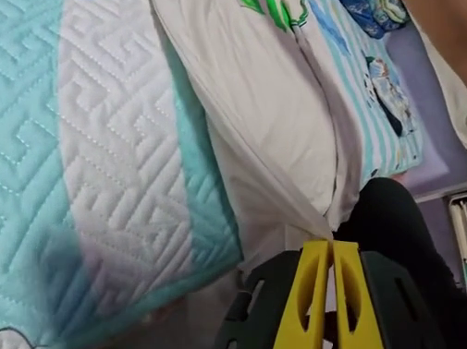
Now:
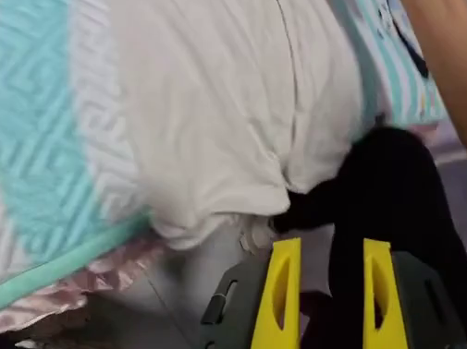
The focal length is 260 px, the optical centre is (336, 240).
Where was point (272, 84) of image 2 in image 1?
[326, 155]
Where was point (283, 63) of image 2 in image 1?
[330, 139]
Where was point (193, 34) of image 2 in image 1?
[292, 117]
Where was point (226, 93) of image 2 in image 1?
[308, 162]
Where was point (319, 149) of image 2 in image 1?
[343, 200]
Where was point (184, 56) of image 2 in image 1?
[289, 134]
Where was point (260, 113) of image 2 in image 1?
[321, 175]
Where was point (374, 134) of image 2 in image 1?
[373, 186]
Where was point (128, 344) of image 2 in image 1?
out of view
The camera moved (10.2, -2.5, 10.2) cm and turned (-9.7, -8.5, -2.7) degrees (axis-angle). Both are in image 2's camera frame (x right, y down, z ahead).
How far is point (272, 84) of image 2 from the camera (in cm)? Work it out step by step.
Same point in image 1: (326, 155)
Lens distortion: too large to triangulate
Depth: about 21.4 cm
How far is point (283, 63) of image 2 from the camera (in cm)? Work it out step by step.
Same point in image 1: (330, 139)
Lens distortion: too large to triangulate
Depth: about 21.9 cm
